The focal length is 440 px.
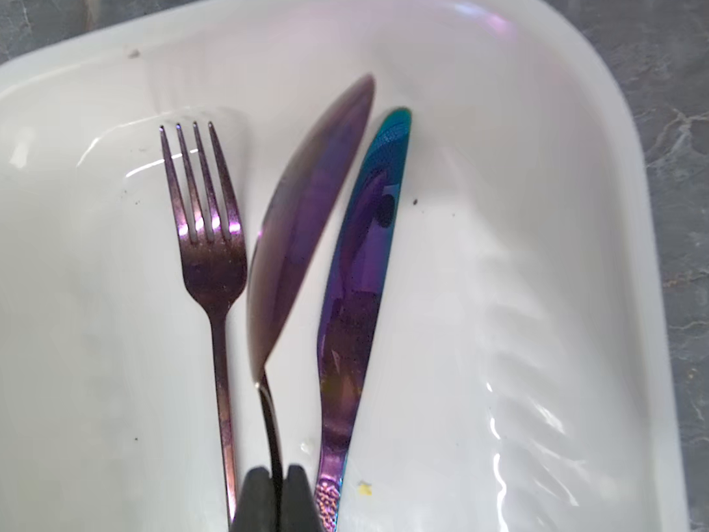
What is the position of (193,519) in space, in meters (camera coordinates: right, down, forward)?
(-0.062, 0.090, 0.161)

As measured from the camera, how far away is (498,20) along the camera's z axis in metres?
0.092

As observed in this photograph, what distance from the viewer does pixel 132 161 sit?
0.144 metres

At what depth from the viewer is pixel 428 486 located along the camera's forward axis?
0.170 m

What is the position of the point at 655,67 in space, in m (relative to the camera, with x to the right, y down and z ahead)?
(0.096, -0.061, 0.161)

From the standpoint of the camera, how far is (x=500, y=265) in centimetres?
16.0

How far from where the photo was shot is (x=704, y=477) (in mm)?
182

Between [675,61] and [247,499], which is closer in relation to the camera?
[247,499]

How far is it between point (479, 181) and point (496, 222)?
0.014 meters

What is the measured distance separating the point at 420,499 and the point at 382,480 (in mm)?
16

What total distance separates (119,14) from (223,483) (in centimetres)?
16.4

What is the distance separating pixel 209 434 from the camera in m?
0.157

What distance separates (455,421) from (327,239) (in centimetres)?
7.7

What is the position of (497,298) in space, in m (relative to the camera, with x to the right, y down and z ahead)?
(0.047, 0.010, 0.162)

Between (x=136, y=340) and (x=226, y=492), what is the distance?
6.3 cm

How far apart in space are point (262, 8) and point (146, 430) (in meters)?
0.140

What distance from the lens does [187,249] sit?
0.478 ft

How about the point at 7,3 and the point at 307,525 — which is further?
the point at 7,3

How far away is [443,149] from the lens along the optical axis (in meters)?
0.154

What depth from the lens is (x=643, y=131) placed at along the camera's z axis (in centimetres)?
16.4
